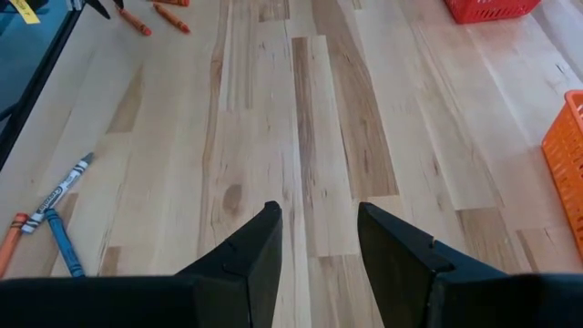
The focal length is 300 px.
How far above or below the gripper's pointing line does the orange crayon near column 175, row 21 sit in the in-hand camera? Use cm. up 9.8
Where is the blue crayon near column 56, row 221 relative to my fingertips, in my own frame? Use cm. left 23.4 / down 8.9 / forward 13.7
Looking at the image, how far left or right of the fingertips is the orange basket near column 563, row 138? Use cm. right 21.4
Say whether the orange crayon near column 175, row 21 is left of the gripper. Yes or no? Yes
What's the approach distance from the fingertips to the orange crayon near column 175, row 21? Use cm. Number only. 36.1
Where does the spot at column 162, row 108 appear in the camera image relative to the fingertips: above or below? Above
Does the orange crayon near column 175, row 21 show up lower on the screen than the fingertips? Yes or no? No
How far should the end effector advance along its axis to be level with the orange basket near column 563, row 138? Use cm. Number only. 14.4
